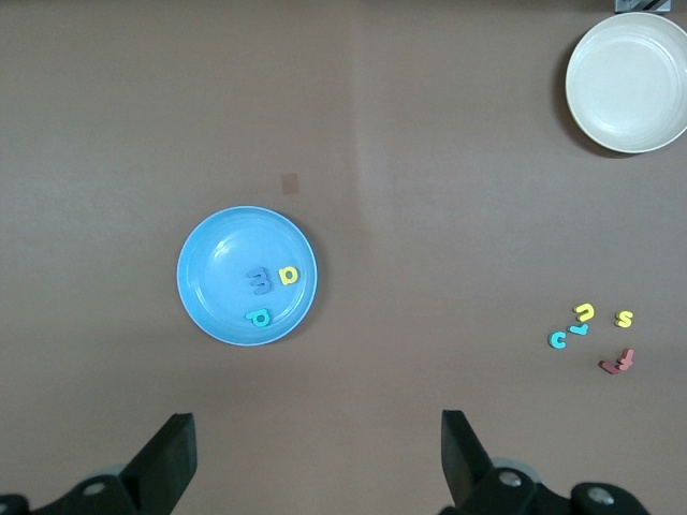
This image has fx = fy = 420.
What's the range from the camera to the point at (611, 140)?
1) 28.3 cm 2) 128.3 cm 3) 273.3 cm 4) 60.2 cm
4

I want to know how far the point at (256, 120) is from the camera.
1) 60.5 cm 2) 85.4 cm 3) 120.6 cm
1

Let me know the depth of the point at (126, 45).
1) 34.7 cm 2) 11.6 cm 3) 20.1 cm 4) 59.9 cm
4

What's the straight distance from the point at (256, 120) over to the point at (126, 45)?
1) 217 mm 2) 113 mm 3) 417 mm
1

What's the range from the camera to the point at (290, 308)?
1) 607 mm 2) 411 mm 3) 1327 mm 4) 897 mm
1

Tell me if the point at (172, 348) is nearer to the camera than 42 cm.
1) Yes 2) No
2

